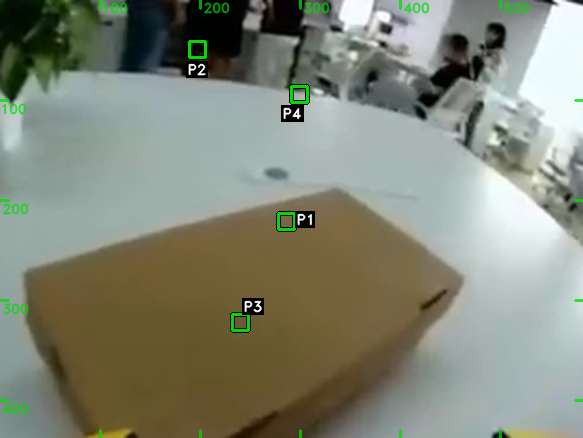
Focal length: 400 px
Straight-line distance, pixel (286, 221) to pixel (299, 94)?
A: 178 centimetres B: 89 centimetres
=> B
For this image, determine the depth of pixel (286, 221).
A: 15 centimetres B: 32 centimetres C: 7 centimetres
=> B
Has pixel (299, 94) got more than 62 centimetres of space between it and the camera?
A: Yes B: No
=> A
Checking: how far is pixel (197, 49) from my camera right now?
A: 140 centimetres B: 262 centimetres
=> B
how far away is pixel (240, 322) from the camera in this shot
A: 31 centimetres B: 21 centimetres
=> B
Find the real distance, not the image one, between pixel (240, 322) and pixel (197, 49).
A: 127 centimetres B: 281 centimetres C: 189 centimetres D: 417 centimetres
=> B
